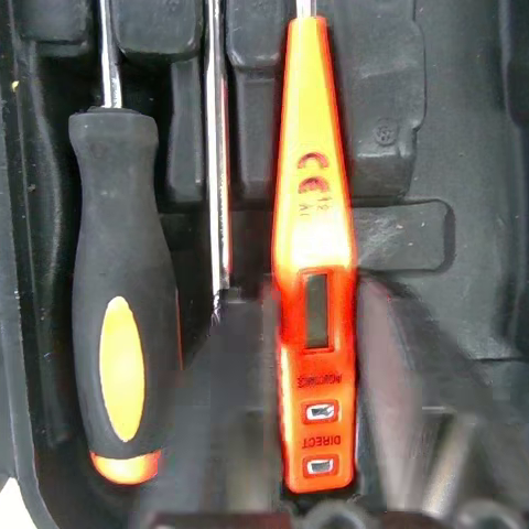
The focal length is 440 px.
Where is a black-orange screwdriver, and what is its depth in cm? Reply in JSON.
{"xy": [121, 331], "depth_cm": 8.9}
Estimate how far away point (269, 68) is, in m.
0.09
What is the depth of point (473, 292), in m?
0.12
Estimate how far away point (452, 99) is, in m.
0.11
